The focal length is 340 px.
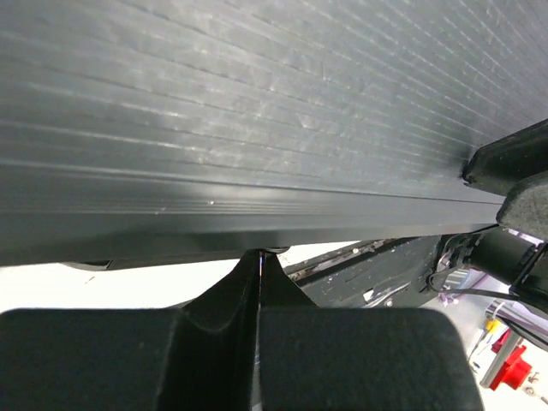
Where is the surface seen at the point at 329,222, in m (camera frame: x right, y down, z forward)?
(0.015, 0.004, 0.098)

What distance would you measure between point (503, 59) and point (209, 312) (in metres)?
0.12

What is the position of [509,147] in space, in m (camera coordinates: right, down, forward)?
(0.078, -0.021, 0.111)

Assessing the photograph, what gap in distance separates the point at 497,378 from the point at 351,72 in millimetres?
1477

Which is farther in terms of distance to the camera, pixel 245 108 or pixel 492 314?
pixel 492 314

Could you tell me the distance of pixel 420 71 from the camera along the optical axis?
8.8cm

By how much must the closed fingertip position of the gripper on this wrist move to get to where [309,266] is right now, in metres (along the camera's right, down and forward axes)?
(0.034, 0.028, 0.129)

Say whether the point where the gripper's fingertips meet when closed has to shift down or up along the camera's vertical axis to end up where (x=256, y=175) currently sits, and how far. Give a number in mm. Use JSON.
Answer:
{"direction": "up", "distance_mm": 26}

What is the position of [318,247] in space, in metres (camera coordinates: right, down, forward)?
(0.033, 0.030, 0.264)

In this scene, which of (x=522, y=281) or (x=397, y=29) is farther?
(x=522, y=281)

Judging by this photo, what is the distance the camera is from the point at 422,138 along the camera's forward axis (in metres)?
0.10

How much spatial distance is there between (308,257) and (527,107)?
0.17 metres

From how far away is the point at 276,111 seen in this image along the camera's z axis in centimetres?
6.9

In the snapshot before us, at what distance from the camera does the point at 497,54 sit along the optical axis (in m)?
0.11

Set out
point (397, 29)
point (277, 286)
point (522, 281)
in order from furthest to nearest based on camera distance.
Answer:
point (522, 281) → point (277, 286) → point (397, 29)

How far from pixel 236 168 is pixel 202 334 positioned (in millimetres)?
34

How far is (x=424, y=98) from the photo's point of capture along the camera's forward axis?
94mm

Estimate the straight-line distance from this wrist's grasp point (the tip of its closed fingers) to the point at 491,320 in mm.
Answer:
825

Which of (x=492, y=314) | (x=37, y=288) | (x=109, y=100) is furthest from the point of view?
(x=492, y=314)

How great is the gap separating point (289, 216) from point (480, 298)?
27.86 inches

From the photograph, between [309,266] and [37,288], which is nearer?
[37,288]

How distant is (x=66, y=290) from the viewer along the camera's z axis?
157mm

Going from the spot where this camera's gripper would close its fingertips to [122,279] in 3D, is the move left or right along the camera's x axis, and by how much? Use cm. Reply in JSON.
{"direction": "left", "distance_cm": 7.3}

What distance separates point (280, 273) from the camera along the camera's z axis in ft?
0.36

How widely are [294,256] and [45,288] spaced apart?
15.4 centimetres

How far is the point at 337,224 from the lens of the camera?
0.10m

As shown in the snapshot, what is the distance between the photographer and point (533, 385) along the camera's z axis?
1154mm
